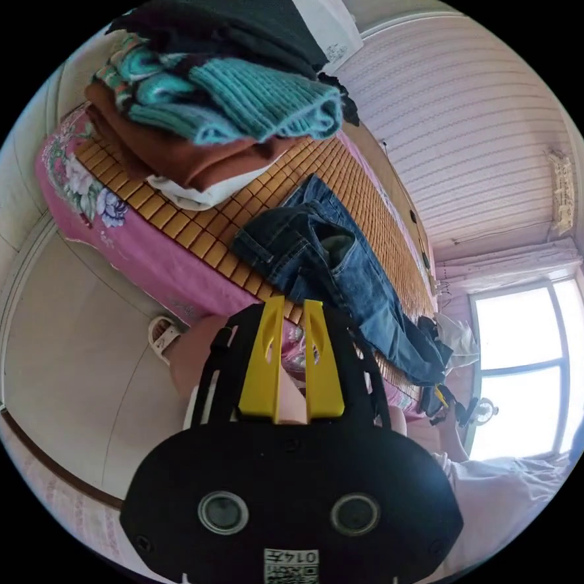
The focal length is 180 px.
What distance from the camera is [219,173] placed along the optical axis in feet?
0.46

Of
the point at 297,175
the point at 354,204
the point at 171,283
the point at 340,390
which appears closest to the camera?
the point at 340,390

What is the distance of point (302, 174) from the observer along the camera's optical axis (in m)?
0.47

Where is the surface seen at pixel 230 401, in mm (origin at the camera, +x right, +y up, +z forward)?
(-24, -41, 61)

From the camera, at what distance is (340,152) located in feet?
2.27

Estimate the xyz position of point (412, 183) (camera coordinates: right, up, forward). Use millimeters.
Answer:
(1406, 1303, 1674)

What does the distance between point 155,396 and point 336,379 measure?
0.87m

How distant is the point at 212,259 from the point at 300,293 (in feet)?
0.56

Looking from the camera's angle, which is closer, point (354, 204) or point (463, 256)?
point (354, 204)

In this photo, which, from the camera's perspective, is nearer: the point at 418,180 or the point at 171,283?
the point at 171,283

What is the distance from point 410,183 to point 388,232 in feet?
5.08

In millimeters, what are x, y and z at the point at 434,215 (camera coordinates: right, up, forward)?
(1857, 1029, 1865)

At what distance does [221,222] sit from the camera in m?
0.29

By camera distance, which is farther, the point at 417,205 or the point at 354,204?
the point at 417,205

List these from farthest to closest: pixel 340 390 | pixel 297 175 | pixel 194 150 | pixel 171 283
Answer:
pixel 297 175 > pixel 171 283 > pixel 194 150 > pixel 340 390

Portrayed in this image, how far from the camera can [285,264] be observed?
1.021ft

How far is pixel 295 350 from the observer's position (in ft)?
1.21

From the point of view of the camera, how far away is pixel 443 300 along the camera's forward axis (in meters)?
2.14

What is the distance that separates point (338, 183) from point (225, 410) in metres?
0.72

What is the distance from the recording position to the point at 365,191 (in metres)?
0.77

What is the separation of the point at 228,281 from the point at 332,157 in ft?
2.21

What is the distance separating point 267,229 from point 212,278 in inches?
4.86

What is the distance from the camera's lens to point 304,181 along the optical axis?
45.8cm
